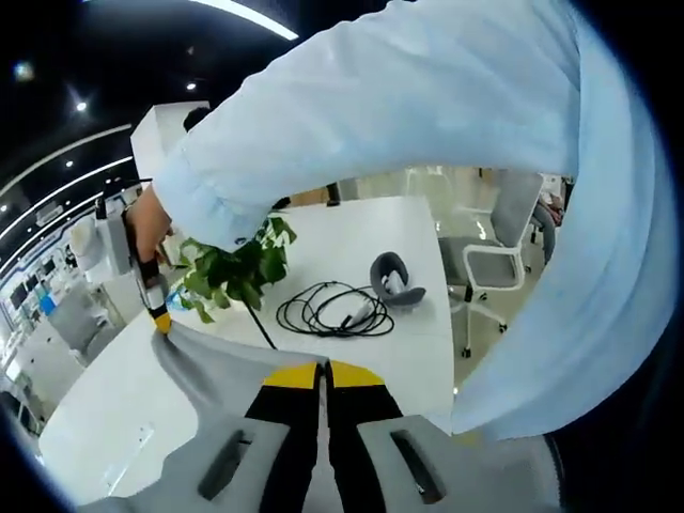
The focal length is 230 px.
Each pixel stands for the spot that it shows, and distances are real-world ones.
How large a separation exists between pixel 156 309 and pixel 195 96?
3920 millimetres

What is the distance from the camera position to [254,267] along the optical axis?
1.788 ft

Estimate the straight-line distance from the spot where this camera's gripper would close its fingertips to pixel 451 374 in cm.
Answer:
36.7

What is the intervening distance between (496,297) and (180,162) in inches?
75.84

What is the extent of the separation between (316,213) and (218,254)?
102.4 cm

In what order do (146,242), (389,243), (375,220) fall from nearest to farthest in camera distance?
1. (146,242)
2. (389,243)
3. (375,220)

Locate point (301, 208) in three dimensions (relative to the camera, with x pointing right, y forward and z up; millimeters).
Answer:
(-239, 1674, 386)

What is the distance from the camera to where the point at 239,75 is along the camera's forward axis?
236.0cm

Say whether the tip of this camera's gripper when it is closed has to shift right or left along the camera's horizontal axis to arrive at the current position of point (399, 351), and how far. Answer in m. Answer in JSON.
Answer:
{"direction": "right", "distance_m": 0.142}

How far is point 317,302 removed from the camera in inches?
25.53

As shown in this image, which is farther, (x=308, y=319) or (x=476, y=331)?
(x=476, y=331)

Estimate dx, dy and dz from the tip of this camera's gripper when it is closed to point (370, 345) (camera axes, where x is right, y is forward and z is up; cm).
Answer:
(8.4, 34.8, -13.8)

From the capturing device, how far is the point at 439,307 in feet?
1.72

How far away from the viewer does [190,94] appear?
2254 mm

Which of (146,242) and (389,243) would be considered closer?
(146,242)

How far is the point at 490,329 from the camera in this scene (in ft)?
3.92

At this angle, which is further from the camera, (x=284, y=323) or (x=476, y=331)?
(x=476, y=331)

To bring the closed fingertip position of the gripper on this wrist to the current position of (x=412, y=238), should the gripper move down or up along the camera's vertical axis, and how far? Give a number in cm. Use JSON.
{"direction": "up", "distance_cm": 13.8}

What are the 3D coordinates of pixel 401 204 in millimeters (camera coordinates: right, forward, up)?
(414, 1315, 339)

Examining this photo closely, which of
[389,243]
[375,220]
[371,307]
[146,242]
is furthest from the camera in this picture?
[375,220]

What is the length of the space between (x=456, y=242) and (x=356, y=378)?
1422 millimetres

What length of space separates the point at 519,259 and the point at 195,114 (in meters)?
2.09

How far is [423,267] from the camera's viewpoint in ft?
2.27

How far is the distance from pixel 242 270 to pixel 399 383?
443 millimetres

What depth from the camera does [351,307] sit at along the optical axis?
60.3 cm

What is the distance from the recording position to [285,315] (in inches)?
24.35

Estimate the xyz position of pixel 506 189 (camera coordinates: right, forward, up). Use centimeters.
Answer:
(99.8, 98.2, 40.7)
